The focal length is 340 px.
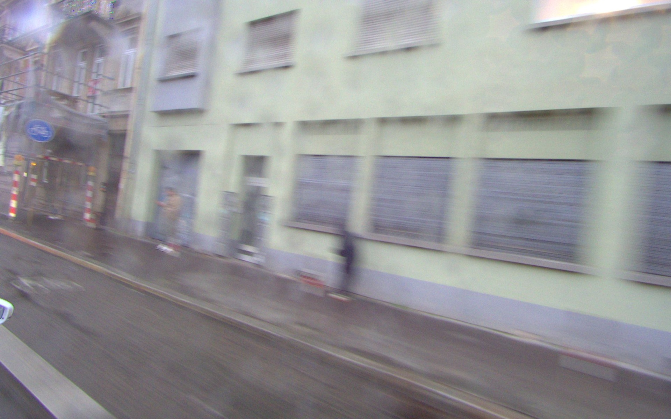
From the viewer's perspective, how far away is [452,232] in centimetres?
635

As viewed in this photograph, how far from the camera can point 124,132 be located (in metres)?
12.5

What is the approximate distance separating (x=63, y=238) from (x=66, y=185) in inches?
71.4

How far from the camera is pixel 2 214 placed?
10866 mm

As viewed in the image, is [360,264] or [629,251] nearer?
[629,251]

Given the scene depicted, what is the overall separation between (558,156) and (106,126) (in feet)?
45.3

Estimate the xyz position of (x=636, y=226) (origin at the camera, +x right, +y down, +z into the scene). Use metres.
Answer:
(4.23, 0.11, 4.88)

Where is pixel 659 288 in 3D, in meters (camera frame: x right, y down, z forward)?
(4.41, 0.91, 4.71)

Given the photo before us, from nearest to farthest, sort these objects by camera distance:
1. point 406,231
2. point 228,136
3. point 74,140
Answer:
1. point 406,231
2. point 228,136
3. point 74,140

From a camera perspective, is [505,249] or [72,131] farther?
[72,131]

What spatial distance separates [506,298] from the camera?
5.64 metres

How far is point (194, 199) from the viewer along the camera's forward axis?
10.3 m

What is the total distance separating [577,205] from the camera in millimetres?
5391

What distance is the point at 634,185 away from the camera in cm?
491

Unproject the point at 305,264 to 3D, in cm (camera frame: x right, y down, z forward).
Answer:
(-70, 99, 773)

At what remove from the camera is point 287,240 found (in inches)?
318

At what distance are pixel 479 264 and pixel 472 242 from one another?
47 centimetres

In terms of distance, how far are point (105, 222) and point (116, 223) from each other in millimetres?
727

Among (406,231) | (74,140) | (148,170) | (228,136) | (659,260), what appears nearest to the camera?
(659,260)

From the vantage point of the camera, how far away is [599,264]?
5.07 metres

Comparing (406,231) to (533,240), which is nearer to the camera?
(533,240)

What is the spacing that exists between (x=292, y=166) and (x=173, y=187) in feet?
16.2

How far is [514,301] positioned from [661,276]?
1.87m
